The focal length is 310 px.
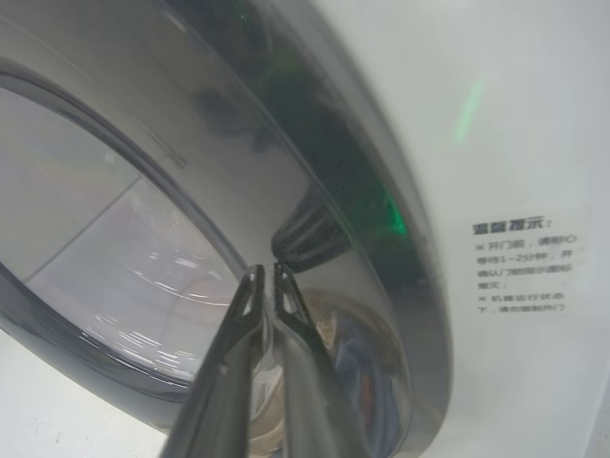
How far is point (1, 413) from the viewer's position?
83.9cm

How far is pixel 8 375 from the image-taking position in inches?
37.50

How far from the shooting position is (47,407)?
81.1cm

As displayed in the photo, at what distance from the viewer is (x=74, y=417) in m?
0.762

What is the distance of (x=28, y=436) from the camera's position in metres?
0.743
